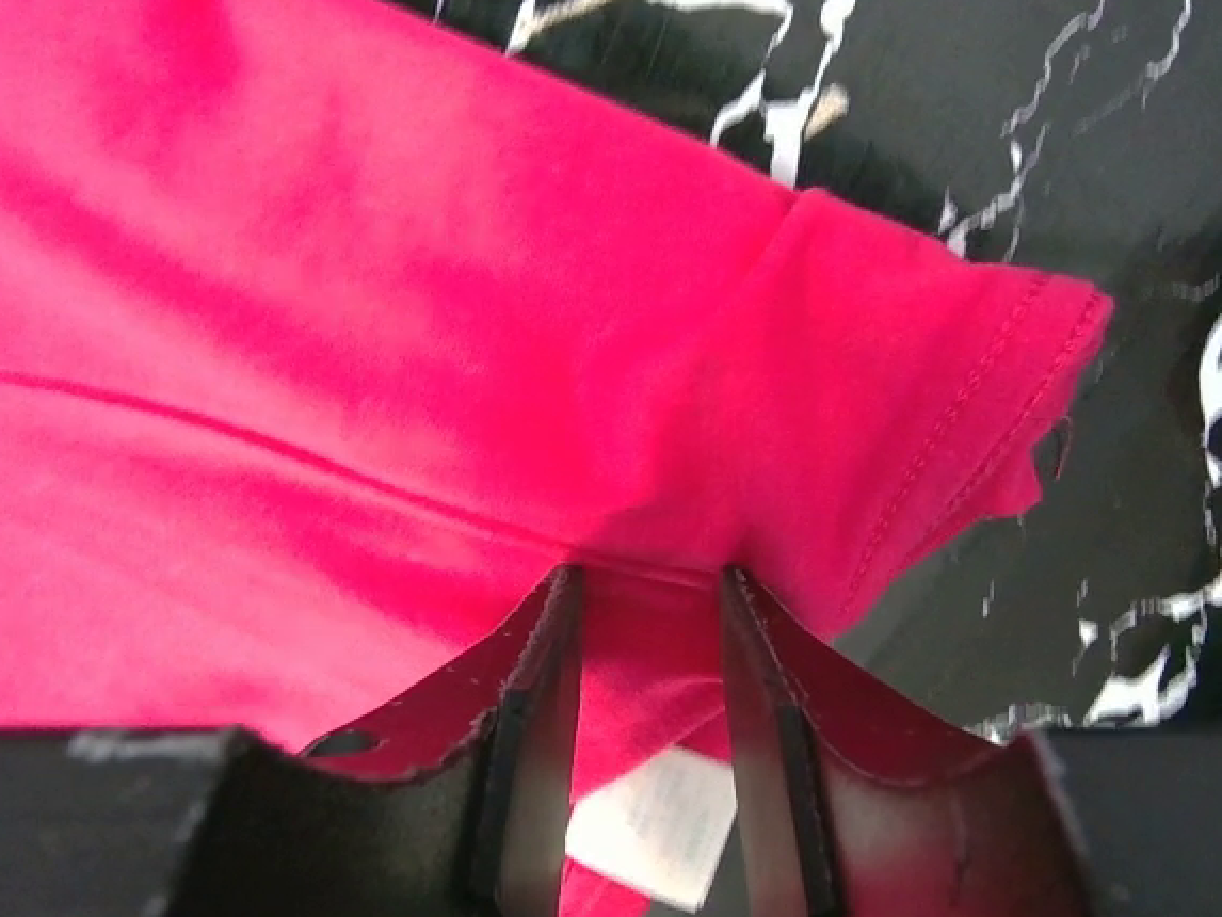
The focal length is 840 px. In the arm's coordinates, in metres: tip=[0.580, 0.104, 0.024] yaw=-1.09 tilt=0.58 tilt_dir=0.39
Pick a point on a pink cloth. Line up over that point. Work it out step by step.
Pink cloth: pixel (363, 327)
Going straight down, the gripper lands at: (649, 584)
Gap right in the picture ≈ -0.046 m
Gap up in the picture ≈ 0.046 m
Picture right, in the arm's axes = (cos(yaw), sin(yaw)) = (cos(-1.09), sin(-1.09)) = (0.462, -0.887)
Picture up, in the arm's axes = (-sin(yaw), cos(yaw)) = (0.887, 0.462)
Move = gap right × picture right + gap up × picture up = -0.046 × (0.462, -0.887) + 0.046 × (0.887, 0.462) = (0.020, 0.062) m
New position = tip + move = (0.580, 0.104) + (0.020, 0.062) = (0.600, 0.166) m
Distance to move = √(0.020² + 0.062²) = 0.065 m
Lined up already (within 0.02 m)? 0.065 ≥ 0.02, so no
